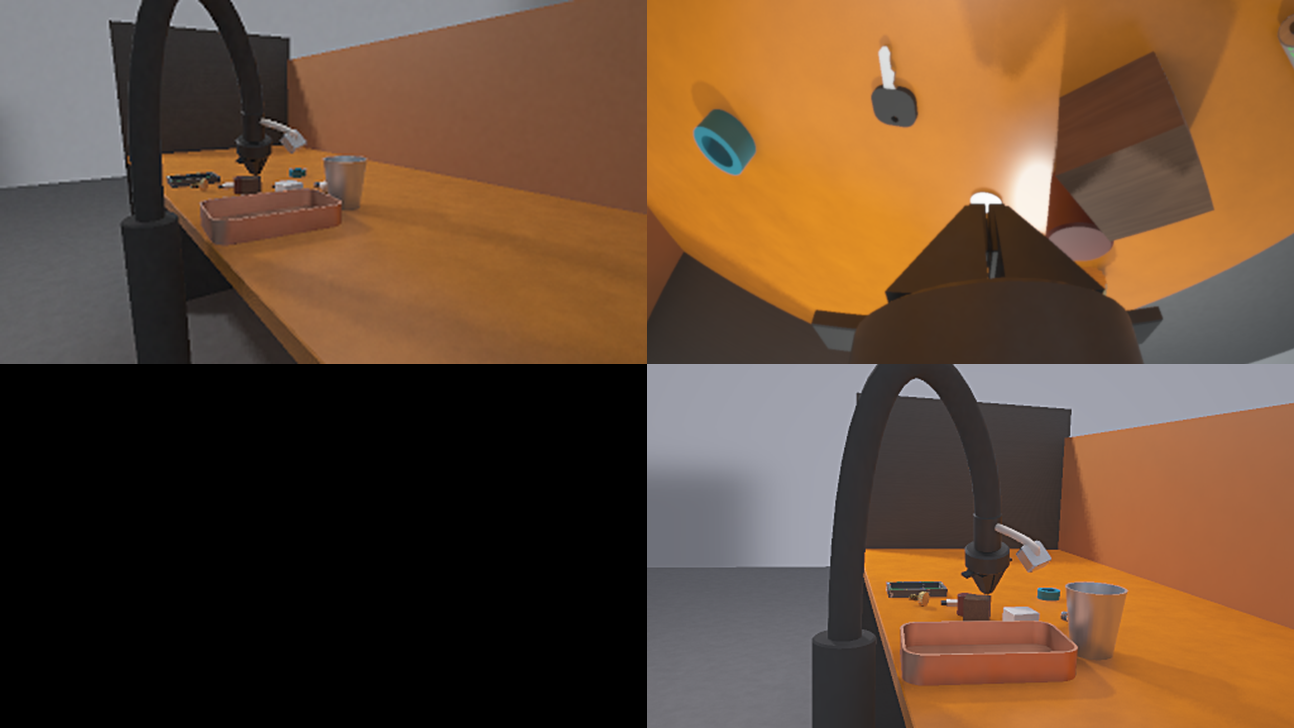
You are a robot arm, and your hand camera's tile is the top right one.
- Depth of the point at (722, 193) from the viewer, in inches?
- Approximately 11.5 inches
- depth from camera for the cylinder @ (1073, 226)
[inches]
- Approximately 5.2 inches
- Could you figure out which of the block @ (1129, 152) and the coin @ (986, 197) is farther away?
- The coin
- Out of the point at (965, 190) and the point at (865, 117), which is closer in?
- The point at (865, 117)
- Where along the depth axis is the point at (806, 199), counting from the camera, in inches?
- Approximately 9.8 inches
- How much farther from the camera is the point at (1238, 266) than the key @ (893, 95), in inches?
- Approximately 46.3 inches
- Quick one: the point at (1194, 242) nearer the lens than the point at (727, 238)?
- Yes
